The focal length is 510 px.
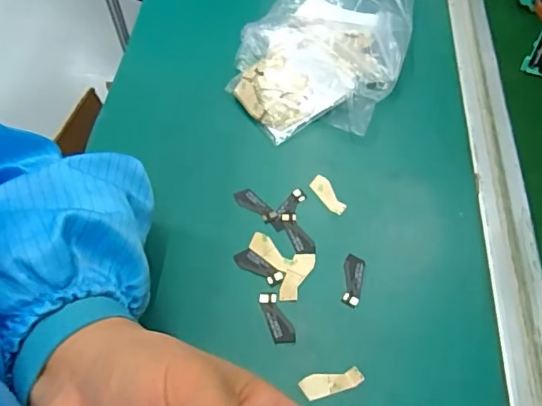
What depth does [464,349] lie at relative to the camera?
30.8cm

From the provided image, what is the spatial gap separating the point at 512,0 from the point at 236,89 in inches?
12.66

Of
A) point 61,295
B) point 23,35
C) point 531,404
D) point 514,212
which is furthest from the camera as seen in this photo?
point 23,35

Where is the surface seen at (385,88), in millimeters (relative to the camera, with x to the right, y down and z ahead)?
(96, -96, 421)

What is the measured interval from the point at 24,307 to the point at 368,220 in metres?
0.218

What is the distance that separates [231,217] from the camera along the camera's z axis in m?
0.375

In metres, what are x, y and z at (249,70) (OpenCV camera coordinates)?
(-0.017, -0.112, 0.441)

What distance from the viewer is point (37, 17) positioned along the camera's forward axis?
1.872 metres

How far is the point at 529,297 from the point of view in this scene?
1.060 ft

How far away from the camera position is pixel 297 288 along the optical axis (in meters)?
0.341

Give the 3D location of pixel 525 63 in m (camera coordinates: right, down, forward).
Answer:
(0.233, -0.128, 0.443)

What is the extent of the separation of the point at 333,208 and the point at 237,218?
0.228 ft

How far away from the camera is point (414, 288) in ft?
1.097

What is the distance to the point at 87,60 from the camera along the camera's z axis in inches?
74.42

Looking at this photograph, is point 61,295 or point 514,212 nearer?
point 61,295

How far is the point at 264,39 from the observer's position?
0.447m

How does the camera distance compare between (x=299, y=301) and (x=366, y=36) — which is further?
(x=366, y=36)

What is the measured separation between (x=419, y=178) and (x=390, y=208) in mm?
38

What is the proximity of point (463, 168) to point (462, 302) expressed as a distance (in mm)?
117

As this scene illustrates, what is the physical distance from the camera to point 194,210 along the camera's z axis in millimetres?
382

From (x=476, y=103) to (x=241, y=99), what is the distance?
0.201 meters

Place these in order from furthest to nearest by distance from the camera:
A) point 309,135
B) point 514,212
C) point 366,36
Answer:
point 366,36, point 309,135, point 514,212

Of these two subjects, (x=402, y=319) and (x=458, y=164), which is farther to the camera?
(x=458, y=164)
